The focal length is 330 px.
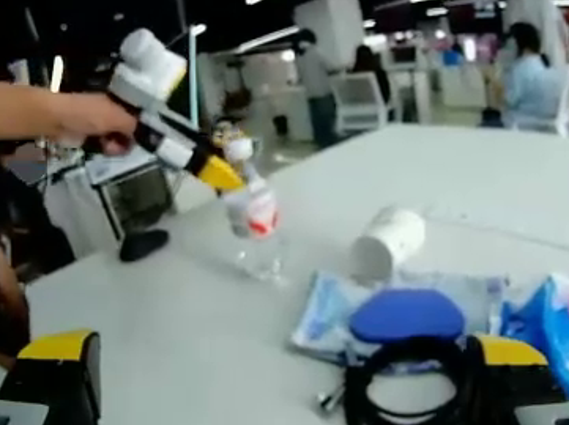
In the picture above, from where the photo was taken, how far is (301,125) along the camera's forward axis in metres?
4.371

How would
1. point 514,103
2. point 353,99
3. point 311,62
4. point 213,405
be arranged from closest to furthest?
point 213,405 < point 514,103 < point 353,99 < point 311,62

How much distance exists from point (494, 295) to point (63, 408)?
1.108 feet

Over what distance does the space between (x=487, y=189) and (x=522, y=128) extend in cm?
164.3

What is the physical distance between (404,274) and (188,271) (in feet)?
0.992

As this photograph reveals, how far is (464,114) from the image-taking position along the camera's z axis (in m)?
3.910

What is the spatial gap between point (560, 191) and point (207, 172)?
56.9cm

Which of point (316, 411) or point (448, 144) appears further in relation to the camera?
point (448, 144)

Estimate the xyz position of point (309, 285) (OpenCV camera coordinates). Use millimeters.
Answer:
(30, 88, 390)

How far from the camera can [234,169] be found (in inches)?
14.68

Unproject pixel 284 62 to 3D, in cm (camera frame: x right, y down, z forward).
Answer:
(0.8, -233.1, 480.3)

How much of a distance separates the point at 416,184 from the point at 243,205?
0.371 metres

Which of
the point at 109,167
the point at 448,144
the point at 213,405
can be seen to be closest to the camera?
the point at 213,405

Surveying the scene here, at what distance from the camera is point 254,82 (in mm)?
5113

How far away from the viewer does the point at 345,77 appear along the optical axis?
2733 mm

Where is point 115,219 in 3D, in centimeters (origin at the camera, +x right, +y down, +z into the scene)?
(-91.8, 4.9, 165.7)

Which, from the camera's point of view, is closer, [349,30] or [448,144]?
[448,144]

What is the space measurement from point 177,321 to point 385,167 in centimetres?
55.7

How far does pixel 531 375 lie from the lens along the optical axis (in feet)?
0.215

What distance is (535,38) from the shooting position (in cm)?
143.6

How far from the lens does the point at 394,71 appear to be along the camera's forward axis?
3288 millimetres

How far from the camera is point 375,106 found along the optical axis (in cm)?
265.2

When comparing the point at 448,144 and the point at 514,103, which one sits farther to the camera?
the point at 514,103
